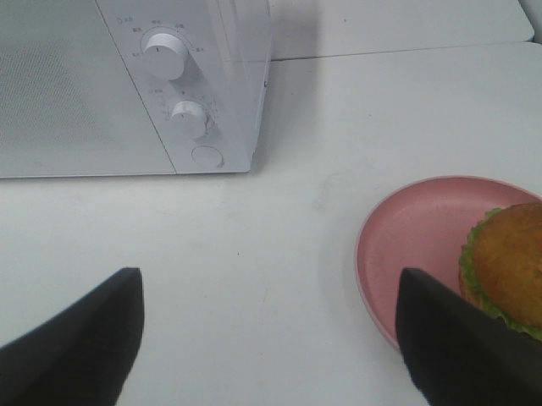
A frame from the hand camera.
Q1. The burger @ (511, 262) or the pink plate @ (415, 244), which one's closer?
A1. I'd say the burger.

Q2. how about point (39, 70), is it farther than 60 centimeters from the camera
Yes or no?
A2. No.

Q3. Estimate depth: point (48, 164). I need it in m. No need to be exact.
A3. Around 0.52 meters.

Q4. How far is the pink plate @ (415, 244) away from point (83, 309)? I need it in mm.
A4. approx 374 millimeters

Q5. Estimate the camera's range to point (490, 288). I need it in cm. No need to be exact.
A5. Point (490, 288) sits about 32 centimeters away.

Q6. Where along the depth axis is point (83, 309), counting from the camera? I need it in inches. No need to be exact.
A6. Point (83, 309) sits about 4 inches away.

